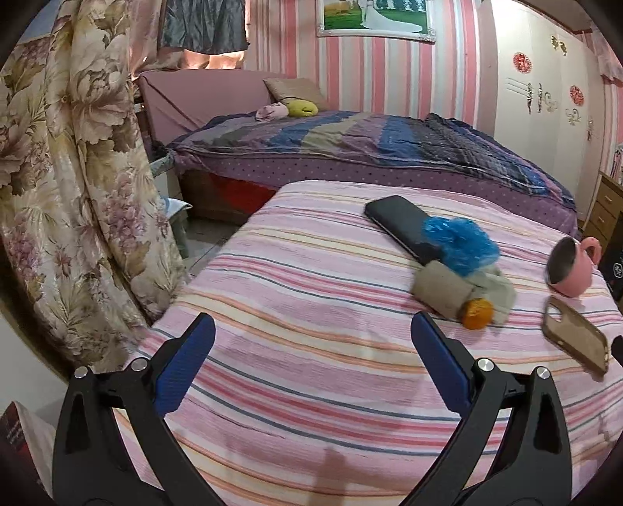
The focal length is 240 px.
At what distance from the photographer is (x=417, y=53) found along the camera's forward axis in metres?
1.76

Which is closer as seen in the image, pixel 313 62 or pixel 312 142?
pixel 312 142

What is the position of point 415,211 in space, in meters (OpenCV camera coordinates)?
(0.155, -0.054, 0.335)

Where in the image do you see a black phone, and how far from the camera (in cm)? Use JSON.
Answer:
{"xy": [401, 226], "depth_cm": 30.9}

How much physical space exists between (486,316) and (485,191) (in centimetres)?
74.5

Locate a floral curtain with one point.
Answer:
(78, 195)

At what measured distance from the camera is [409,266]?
0.27 m

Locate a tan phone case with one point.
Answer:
(574, 337)

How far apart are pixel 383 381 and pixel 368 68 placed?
113.25 inches

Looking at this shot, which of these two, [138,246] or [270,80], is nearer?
[138,246]

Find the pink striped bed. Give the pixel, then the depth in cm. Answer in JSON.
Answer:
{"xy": [312, 350], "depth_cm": 18.5}

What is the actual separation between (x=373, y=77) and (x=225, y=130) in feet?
6.38

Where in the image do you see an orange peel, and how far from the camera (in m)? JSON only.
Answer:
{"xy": [476, 312], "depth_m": 0.179}

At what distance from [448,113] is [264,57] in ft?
6.89

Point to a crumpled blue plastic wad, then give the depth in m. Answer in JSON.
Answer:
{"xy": [461, 243], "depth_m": 0.218}

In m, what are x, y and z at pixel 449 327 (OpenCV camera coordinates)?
(0.132, 0.077, 0.195)

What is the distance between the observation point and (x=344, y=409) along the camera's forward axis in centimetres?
14.2

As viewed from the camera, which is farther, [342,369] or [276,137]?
[276,137]

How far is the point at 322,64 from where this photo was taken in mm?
2189

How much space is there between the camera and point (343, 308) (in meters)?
0.22

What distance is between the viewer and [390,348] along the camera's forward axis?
18.4cm

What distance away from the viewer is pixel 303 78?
2.30 m

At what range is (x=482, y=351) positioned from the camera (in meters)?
0.17
